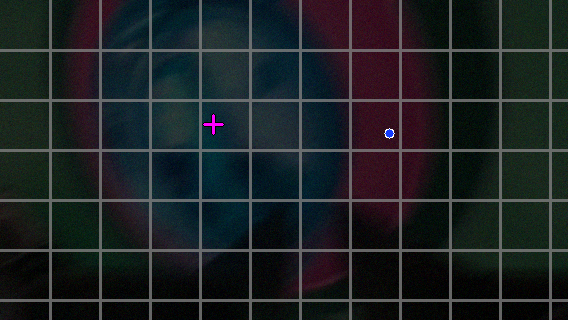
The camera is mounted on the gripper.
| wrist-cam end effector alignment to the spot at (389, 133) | 36 mm to the right; 22 mm up |
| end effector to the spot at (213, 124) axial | 63 mm |
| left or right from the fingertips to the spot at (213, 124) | left |
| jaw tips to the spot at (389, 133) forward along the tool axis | 34 mm |
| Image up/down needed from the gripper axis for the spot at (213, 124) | up |
